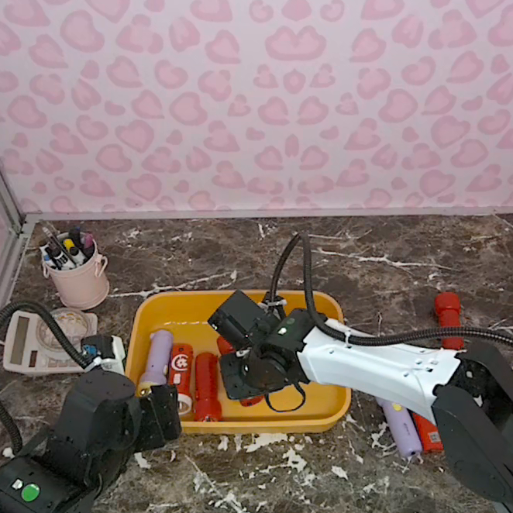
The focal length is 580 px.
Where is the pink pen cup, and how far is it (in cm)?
(83, 287), 107.1 cm
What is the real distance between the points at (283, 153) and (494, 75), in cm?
40.7
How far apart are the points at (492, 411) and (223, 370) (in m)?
0.388
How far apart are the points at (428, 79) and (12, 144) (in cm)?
79.3
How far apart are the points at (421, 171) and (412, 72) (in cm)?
23.1
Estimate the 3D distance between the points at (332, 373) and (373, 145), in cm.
62.4
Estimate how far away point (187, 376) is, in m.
0.964
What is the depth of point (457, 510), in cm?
85.0
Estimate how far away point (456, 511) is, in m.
0.847
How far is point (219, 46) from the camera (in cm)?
98.7
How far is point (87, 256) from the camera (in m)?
1.018
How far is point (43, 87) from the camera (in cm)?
103.7
